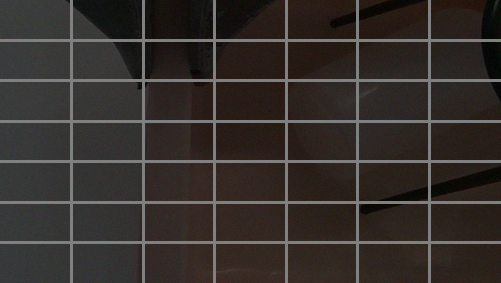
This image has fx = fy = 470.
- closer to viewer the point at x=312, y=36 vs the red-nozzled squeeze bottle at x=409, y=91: red-nozzled squeeze bottle at x=409, y=91
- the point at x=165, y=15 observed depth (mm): 124
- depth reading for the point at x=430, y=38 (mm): 254
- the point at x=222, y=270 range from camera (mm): 265
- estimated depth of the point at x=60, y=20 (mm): 261
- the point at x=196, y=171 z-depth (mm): 268
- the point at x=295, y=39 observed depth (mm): 291
